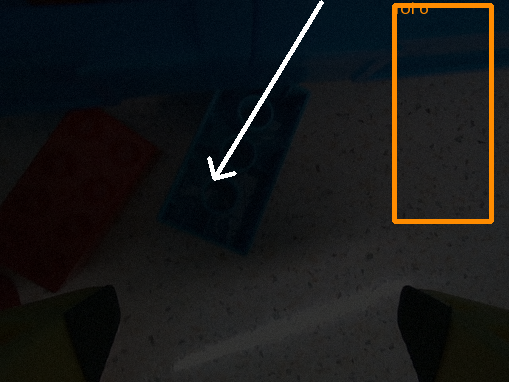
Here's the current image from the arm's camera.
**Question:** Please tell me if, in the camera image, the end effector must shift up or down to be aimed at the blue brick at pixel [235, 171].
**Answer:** up

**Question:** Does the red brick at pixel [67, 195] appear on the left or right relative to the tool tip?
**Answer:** left

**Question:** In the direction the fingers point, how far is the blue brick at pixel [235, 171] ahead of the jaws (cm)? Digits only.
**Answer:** 2.9

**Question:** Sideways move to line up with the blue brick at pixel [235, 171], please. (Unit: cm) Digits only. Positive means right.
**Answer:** -0.8

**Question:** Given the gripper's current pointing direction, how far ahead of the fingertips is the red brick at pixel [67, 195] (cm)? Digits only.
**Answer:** 2.6

